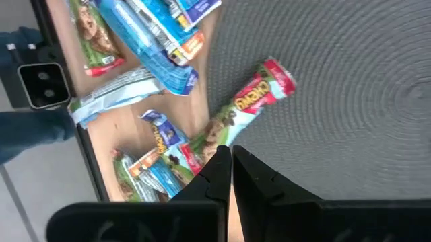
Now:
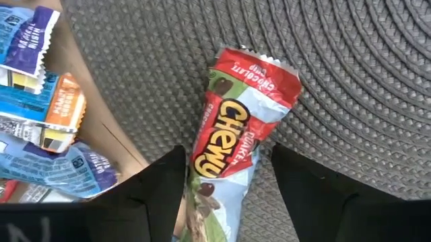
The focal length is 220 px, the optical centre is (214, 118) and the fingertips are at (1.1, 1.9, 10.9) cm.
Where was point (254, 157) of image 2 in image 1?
[259, 111]
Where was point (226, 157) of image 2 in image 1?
[250, 103]
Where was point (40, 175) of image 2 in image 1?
[167, 70]
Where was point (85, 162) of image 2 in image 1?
[187, 77]
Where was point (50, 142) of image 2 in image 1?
[175, 57]
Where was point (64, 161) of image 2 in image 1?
[182, 71]
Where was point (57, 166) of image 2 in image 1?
[177, 71]
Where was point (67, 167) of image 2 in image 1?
[181, 74]
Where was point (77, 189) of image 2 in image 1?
[174, 86]
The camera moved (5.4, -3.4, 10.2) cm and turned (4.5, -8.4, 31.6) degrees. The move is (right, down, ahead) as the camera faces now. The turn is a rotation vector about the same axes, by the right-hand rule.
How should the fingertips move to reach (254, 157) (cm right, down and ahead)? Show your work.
Match in image 1: (259, 111)
Lens distortion: small
With the camera's turn undone = (259, 111) rotated by (-4.5, 8.4, -31.6) degrees = (286, 95)
Disparity in y = 95 - 157 = -62 px
Pixels from centre = 95 - 118 = -23 px
Depth = (focal length * move down - pixels from centre * move ahead) / disparity = (220 * (-3.4) - (-23) * 10.2) / (-62) = (-748 - (-234.6)) / (-62) = -513.4 / (-62) = 8.3 cm
Right of the camera = (x - centre x) * depth / focal length = (254 - 214) * 8.3 / 220 = 1.5 cm
Down from the camera = (y - centre y) * depth / focal length = (157 - 118) * 8.3 / 220 = 1.5 cm
From the fingertips = (right, down, depth) - fingertips = (1.5, 1.5, 8.3) - (1.1, 1.9, 10.9) = (0.4, -0.4, -2.6) cm
Between the fingers? maybe
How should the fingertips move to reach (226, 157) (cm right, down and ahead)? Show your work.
Match in image 1: (250, 103)
Lens distortion: small
With the camera's turn undone = (250, 103) rotated by (-4.5, 8.4, -31.6) degrees = (273, 93)
Disparity in y = 93 - 157 = -64 px
Pixels from centre = 93 - 118 = -25 px
Depth = (focal length * move down - pixels from centre * move ahead) / disparity = (220 * (-3.4) - (-25) * 10.2) / (-64) = (-748 - (-255)) / (-64) = -493 / (-64) = 7.7 cm
Right of the camera = (x - centre x) * depth / focal length = (226 - 214) * 7.7 / 220 = 0.4 cm
Down from the camera = (y - centre y) * depth / focal length = (157 - 118) * 7.7 / 220 = 1.4 cm
From the fingertips = (right, down, depth) - fingertips = (0.4, 1.4, 7.7) - (1.1, 1.9, 10.9) = (-0.7, -0.5, -3.2) cm
Between the fingers? maybe
